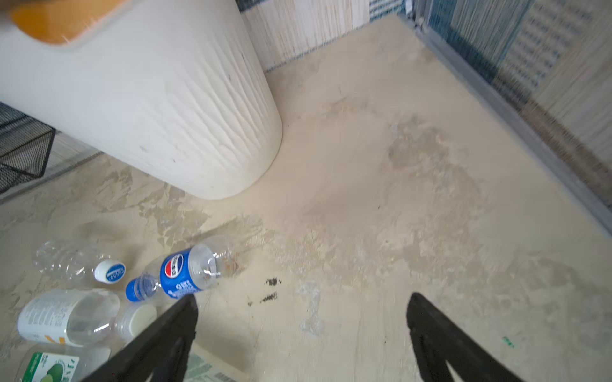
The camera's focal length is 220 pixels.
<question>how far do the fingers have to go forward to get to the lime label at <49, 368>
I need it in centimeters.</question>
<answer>8.9</answer>
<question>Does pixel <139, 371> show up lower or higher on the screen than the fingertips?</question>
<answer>lower</answer>
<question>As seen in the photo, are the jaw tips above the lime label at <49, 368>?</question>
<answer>yes</answer>
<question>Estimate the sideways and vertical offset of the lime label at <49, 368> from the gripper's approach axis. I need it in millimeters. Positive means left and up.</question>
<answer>+333, -234</answer>
